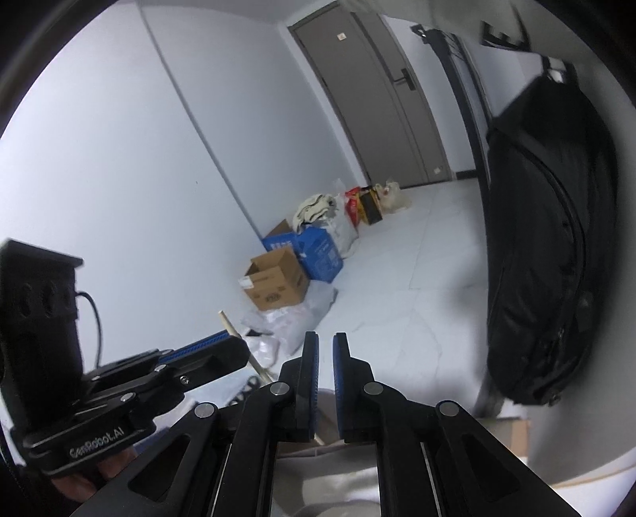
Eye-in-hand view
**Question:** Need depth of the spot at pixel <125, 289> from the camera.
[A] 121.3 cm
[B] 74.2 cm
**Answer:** B

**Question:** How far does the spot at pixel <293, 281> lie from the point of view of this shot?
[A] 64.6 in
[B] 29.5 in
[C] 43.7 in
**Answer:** C

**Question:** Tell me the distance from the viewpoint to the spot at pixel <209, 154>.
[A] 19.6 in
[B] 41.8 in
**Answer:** B

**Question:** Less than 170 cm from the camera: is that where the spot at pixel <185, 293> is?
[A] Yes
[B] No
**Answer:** A

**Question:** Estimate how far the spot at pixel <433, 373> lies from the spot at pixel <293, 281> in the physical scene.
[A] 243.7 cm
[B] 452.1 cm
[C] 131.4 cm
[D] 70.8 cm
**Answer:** D

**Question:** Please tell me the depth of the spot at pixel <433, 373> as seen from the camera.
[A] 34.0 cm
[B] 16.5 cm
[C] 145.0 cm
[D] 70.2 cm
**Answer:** D

